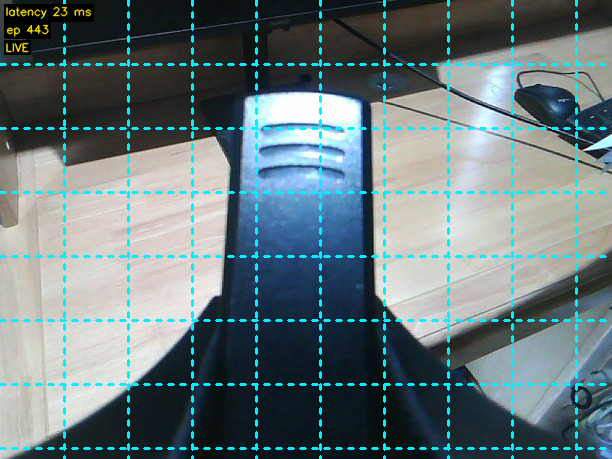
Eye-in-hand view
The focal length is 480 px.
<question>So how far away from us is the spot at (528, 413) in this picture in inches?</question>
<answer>39.8</answer>
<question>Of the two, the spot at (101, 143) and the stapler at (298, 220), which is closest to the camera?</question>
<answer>stapler at (298, 220)</answer>
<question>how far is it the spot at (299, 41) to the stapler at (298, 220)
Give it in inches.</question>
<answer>28.7</answer>
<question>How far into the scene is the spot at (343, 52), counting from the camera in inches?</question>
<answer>31.9</answer>
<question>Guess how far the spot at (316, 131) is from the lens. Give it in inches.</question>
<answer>4.2</answer>
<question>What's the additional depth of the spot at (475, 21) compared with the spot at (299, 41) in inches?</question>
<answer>5.0</answer>
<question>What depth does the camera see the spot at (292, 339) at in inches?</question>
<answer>3.7</answer>
